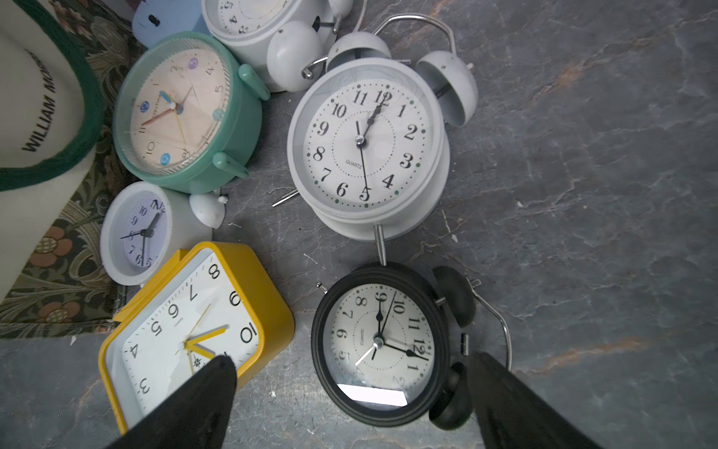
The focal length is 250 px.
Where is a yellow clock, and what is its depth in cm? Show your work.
Pixel: (210, 307)
Edge pixels: (98, 362), (278, 292)
Span in pixels = √((278 - 98)² + (362 - 292)²) = 193 px
Actual span ≈ 16.0 cm
Distance = focal length × actual span / span in pixels = 250 × 16.0 / 193 = 20.7 cm
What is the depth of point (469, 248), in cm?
18.0
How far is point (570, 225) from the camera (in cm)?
16.5
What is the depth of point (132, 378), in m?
0.213
